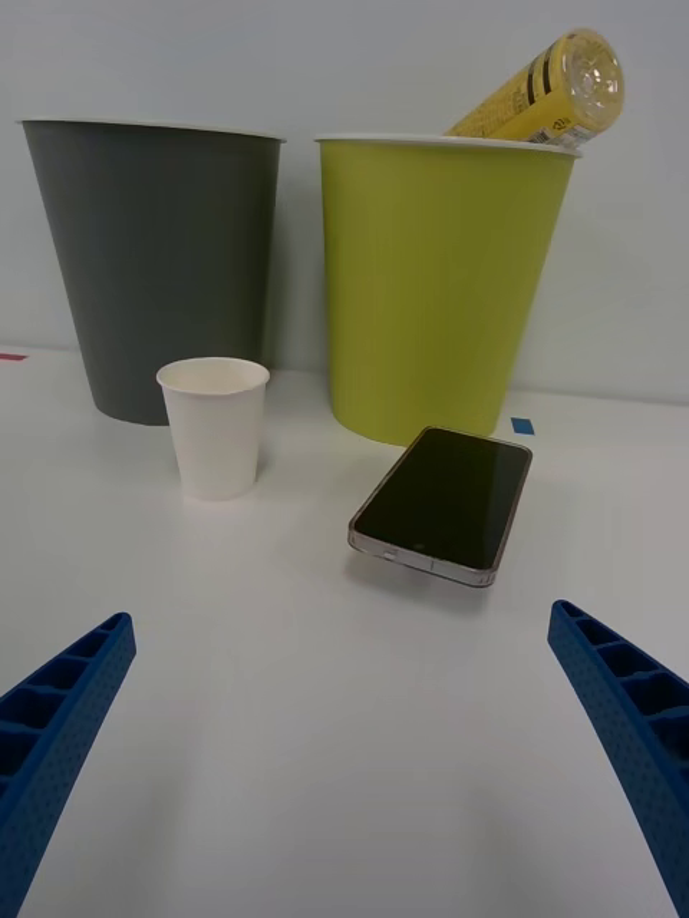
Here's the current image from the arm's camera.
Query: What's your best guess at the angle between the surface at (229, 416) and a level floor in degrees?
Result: 81
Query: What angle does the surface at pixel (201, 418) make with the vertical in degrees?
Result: 9
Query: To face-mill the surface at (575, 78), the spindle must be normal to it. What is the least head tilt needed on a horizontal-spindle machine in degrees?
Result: 21
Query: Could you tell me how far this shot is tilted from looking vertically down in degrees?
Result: 63
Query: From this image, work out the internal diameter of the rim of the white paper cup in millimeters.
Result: 64
